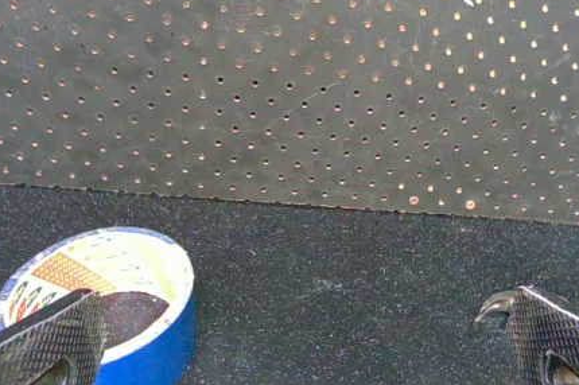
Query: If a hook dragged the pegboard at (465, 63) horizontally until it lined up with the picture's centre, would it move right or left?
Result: left
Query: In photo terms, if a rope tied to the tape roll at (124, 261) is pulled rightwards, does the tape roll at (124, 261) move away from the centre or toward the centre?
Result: toward the centre
